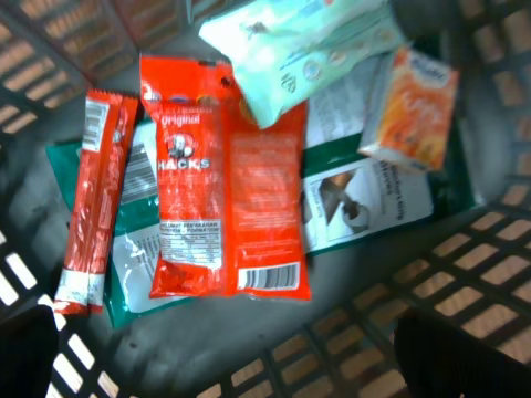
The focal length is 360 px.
> What's the sideways correction so the jaws line up with the orange-and-white packet at 112,108? Roughly is fine.
74 mm left
> how far ahead along the gripper direction is the orange-and-white packet at 112,108
Roughly is fine.
170 mm
> In the wrist camera, up or down from the end effector centerline, how far is the orange-and-white packet at 112,108? Roughly is fine.
21 mm up
